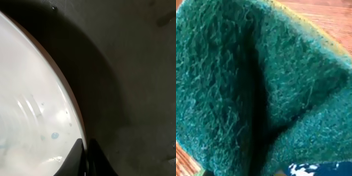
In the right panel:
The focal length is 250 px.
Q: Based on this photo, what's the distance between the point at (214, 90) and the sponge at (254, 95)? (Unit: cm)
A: 1.1 cm.
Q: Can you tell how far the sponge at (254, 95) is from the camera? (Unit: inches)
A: 2.7 in.
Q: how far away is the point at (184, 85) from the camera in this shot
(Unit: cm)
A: 6.7 cm.
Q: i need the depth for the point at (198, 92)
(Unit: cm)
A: 6.6 cm.
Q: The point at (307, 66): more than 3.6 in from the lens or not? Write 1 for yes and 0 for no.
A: 0
